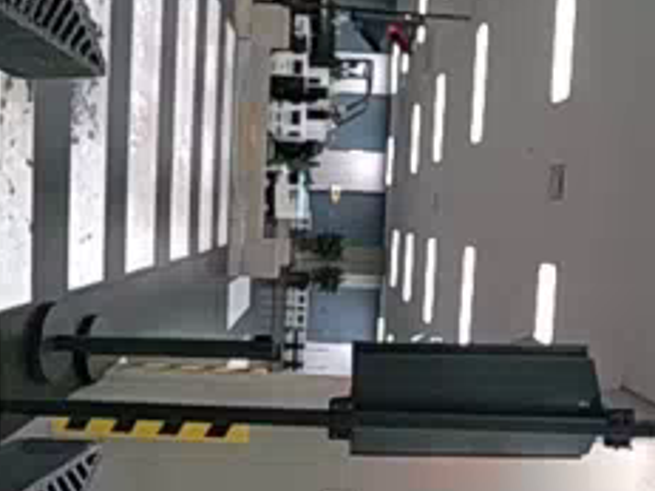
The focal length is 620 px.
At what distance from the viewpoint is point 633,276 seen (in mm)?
3215

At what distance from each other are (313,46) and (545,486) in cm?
868.4

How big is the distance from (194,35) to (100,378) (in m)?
2.793

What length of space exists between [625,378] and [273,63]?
7242 millimetres

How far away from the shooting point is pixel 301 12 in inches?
344.15

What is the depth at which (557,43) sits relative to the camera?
4.425 metres

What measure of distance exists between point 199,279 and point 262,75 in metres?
3.198

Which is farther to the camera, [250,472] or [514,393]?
[250,472]

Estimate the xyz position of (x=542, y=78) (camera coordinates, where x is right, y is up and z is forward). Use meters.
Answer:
(1.680, 1.307, 4.795)

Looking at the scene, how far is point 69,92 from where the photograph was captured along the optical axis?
2.505 m

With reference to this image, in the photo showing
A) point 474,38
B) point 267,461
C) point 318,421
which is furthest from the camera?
point 474,38

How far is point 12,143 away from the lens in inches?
81.45

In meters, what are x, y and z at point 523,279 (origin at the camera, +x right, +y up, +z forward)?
(1.581, -0.276, 4.951)

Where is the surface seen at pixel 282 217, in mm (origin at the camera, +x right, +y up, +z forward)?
(-696, 433, 9449)

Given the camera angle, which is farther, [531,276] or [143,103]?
[531,276]

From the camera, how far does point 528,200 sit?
494.4 centimetres

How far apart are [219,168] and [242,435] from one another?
397.3 cm

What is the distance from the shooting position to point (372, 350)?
1789mm

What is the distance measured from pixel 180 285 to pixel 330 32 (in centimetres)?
661.3

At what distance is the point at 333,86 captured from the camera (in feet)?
35.632

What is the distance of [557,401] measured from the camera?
1.720m

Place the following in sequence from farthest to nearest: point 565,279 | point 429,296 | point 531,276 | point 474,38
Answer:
point 429,296 > point 474,38 > point 531,276 > point 565,279

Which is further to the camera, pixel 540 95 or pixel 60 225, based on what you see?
pixel 540 95
